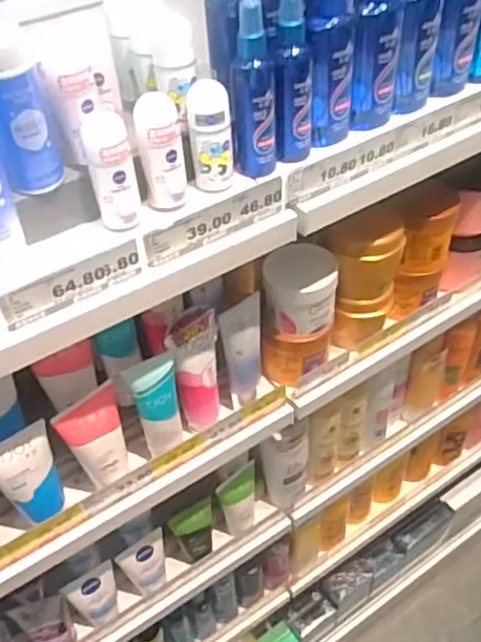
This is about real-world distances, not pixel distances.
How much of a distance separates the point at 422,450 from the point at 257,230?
3.343 feet

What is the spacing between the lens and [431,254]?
0.875m

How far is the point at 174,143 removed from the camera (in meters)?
0.580

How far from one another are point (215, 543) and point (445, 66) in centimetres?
79.0

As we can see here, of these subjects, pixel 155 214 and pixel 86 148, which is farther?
pixel 155 214

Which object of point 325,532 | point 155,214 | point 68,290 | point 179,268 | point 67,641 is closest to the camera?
point 68,290

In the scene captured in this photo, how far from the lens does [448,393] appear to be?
1.238 m

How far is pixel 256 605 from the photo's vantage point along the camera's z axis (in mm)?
1305

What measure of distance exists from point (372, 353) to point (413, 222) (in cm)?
20.2

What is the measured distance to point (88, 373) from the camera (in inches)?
28.19

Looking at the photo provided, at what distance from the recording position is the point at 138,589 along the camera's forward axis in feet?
3.103

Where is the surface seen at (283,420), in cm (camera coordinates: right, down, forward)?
(6.0, 14.1, 85.9)

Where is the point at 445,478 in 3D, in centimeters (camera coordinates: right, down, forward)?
(52.8, 40.6, 156.2)

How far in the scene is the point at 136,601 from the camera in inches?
37.28

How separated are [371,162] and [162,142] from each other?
229mm

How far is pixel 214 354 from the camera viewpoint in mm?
740

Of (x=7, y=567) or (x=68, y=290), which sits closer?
(x=68, y=290)

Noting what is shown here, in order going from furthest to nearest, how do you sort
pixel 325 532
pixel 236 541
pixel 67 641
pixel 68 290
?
1. pixel 325 532
2. pixel 236 541
3. pixel 67 641
4. pixel 68 290

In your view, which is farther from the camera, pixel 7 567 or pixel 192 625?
pixel 192 625

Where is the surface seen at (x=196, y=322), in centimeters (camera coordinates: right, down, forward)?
(-5.0, 0.2, 70.0)

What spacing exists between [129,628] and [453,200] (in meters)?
0.824

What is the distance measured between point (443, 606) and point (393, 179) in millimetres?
1631

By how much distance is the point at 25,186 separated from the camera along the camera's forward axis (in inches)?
21.90
